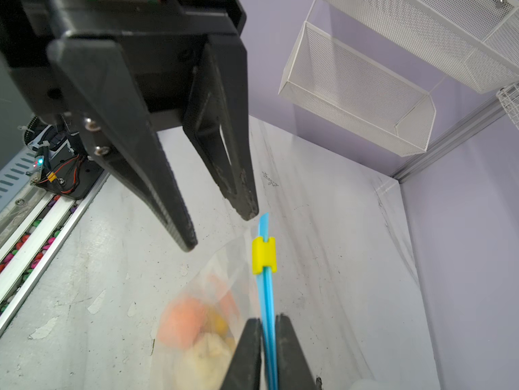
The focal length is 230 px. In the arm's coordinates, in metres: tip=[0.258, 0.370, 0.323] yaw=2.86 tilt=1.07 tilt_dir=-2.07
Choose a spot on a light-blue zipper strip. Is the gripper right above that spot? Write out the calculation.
Light-blue zipper strip: pixel (267, 300)
Where the gripper would land: (263, 328)
Gap right in the picture ≈ 0.000 m
Gap up in the picture ≈ 0.009 m
Picture right, in the arm's axes = (cos(yaw), sin(yaw)) = (cos(2.86), sin(2.86)) = (-0.961, 0.278)
Picture up, in the arm's axes = (-sin(yaw), cos(yaw)) = (-0.278, -0.961)
Move = gap right · picture right + gap up · picture up = 0.000 · (-0.961, 0.278) + 0.009 · (-0.278, -0.961) = (-0.003, -0.009) m
Goal = tip + move = (0.258, 0.370) + (-0.003, -0.009) = (0.255, 0.361) m
Length of the move = √((-0.003)² + (-0.009)²) = 0.009 m
Lined up (within 0.02 m)? 0.009 < 0.02, so yes
